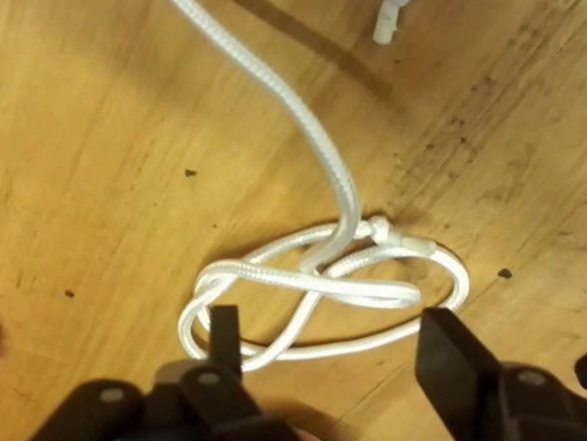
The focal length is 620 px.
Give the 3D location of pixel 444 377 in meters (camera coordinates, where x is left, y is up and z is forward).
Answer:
(-0.036, -0.038, 0.154)

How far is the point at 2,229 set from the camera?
265 millimetres

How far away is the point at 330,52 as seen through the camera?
222 millimetres

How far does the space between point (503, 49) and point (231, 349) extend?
0.147m

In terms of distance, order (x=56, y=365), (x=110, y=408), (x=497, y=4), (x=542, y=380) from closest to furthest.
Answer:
(x=110, y=408) < (x=542, y=380) < (x=497, y=4) < (x=56, y=365)

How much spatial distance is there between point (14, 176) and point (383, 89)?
151 millimetres

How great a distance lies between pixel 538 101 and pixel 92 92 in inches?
6.31

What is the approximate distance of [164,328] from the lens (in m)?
0.306

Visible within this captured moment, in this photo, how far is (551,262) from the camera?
0.924ft

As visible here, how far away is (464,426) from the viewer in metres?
0.141

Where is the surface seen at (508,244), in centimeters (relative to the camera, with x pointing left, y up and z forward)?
(-8.9, -1.1, 27.5)

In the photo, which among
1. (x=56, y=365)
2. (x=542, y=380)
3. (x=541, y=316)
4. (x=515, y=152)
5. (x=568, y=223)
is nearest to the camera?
(x=542, y=380)

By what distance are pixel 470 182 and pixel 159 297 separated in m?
0.146

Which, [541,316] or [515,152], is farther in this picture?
[541,316]

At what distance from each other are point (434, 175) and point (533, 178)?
37mm

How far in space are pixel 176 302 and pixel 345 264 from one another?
0.274ft

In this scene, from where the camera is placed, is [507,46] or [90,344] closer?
[507,46]

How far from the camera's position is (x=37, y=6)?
0.208 meters

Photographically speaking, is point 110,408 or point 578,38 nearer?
point 110,408

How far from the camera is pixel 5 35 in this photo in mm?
213

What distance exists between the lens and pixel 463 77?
9.02 inches

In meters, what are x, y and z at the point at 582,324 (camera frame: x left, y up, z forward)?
(-0.132, -0.049, 0.305)

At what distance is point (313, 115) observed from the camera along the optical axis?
0.232 meters
